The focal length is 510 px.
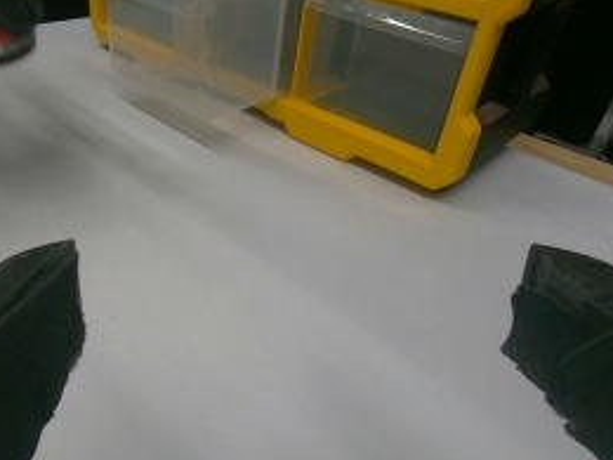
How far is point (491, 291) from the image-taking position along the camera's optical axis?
27.6 cm

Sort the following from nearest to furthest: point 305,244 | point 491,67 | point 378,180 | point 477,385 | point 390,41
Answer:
point 477,385, point 305,244, point 491,67, point 390,41, point 378,180

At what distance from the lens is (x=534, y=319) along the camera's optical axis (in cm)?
8.5

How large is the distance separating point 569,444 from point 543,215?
17.9 cm

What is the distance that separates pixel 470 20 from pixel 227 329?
0.700ft

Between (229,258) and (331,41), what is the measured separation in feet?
0.585

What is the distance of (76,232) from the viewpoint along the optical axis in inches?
10.22

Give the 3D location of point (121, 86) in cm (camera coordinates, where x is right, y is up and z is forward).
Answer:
(-14.7, 11.4, 39.3)

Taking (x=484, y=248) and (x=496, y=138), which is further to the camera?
(x=496, y=138)

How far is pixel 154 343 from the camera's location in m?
0.208

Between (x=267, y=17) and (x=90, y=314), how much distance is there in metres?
0.223

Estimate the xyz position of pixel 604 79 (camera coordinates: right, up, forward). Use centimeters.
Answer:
(79.6, 40.7, 149.1)

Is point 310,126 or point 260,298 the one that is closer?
point 260,298

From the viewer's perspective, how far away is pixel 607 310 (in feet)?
0.240

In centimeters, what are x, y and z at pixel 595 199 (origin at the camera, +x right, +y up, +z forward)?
(19.7, 2.1, 37.9)

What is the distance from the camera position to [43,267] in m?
0.075

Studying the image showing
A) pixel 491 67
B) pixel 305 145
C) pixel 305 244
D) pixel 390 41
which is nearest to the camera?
pixel 305 244

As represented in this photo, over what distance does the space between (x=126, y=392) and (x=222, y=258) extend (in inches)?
3.63

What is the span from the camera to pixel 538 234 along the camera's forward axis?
12.95 inches

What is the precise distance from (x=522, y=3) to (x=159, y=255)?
223 millimetres

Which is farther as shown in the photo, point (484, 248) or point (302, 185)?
point (302, 185)

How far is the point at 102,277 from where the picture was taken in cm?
23.5

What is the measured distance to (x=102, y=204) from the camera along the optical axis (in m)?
0.284
